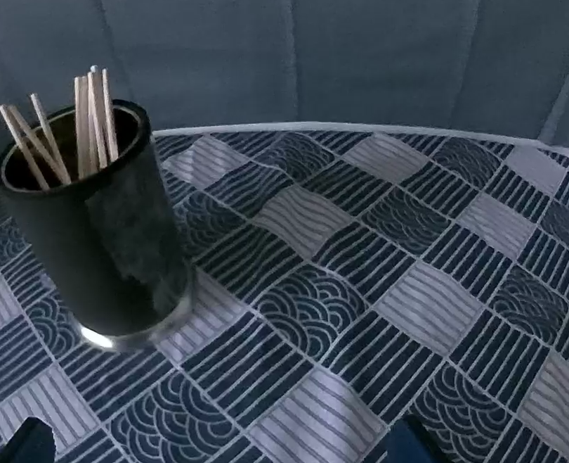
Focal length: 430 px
Range to the point at [74, 51]?
[A] 44.6 centimeters
[B] 89.0 centimeters
=> A
Range to the point at [319, 11]?
[A] 42.7 centimeters
[B] 20.1 centimeters
=> A
Range to the point at [53, 176]?
[A] 7.7 centimeters
[B] 28.1 centimeters
[C] 14.7 centimeters
=> B
Range to the chopsticks at [82, 131]?
[A] 28.4 centimeters
[B] 50.4 centimeters
=> A
Range to the point at [348, 0]?
[A] 41.6 centimeters
[B] 88.5 centimeters
=> A
Range to the point at [197, 167]?
[A] 49.0 centimeters
[B] 7.2 centimeters
[C] 13.6 centimeters
[D] 25.8 centimeters
=> A
